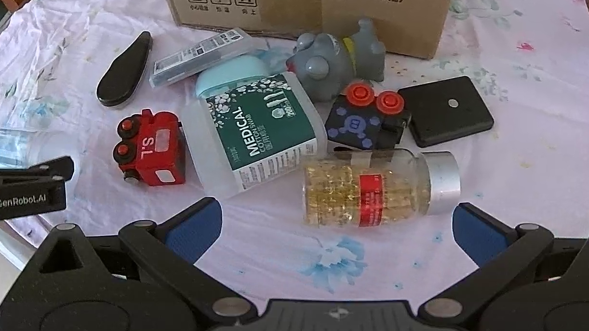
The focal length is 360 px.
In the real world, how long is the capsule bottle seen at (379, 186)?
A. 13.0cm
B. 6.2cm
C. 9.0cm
C
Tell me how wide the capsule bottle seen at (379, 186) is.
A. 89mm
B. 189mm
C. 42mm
C
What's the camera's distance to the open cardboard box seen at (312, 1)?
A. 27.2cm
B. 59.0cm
A
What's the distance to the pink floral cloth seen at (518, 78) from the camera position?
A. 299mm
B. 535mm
A
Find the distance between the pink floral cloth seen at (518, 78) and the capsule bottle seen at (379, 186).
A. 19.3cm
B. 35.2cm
A
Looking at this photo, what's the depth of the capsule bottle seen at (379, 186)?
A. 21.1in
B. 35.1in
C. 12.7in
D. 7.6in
D
